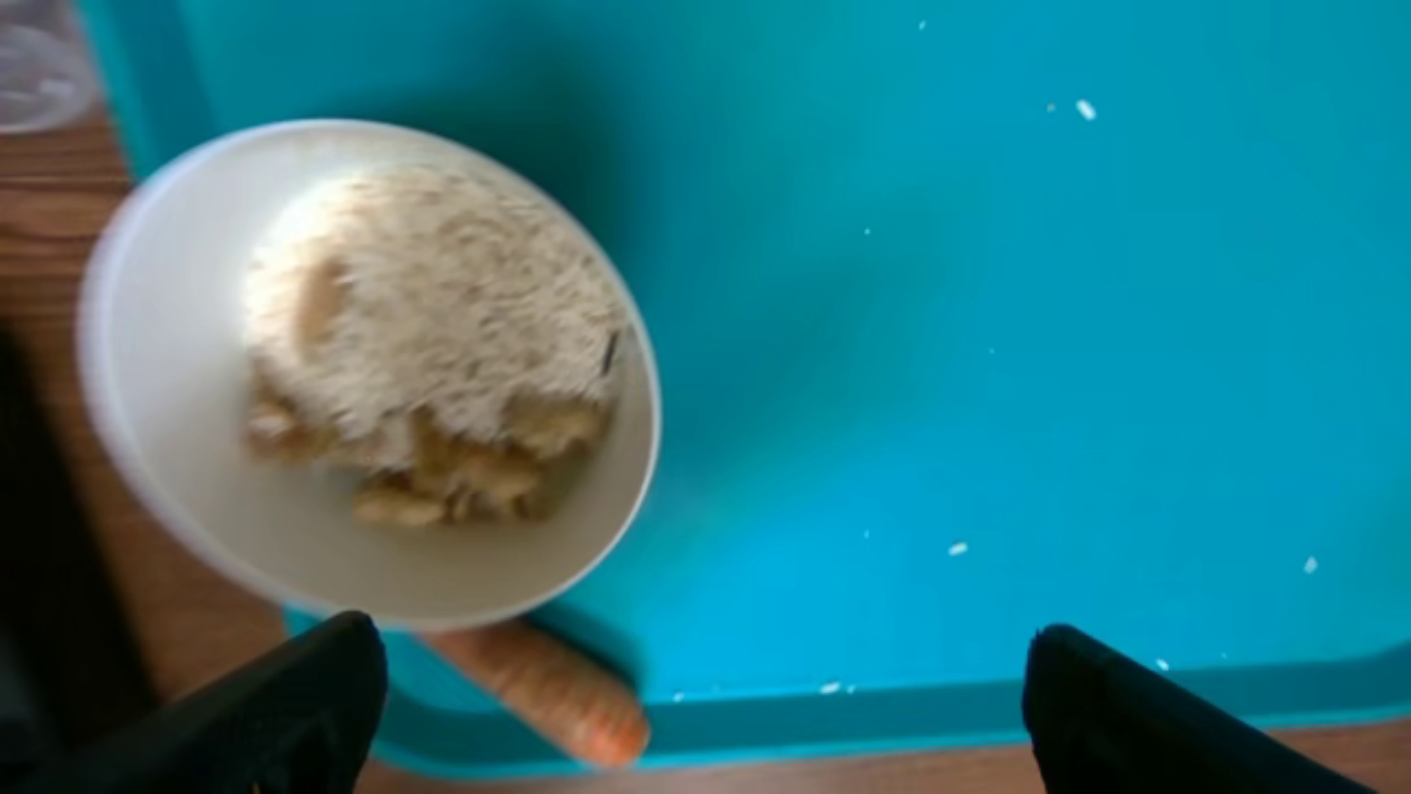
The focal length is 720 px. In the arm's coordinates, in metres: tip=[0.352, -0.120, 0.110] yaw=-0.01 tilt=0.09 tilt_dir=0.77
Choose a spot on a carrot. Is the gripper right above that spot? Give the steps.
Carrot: pixel (552, 684)
Going straight down, the gripper lands at: (680, 358)
Offset right in the image ≈ -0.040 m
Offset up in the image ≈ -0.099 m
Image right, in the arm's axes = (cos(yaw), sin(yaw)) = (cos(-0.01), sin(-0.01)) = (1.000, -0.010)
Image up, in the arm's axes = (-sin(yaw), cos(yaw)) = (0.010, 1.000)
Move = offset right × image right + offset up × image up = -0.040 × (1.000, -0.010) + (-0.099) × (0.010, 1.000) = (-0.041, -0.099) m
New position = tip + move = (0.352, -0.120) + (-0.041, -0.099) = (0.311, -0.219) m
Length of the move = √((-0.041)² + (-0.099)²) = 0.107 m
Lined up (within 0.02 m)? 0.107 ≥ 0.02, so no
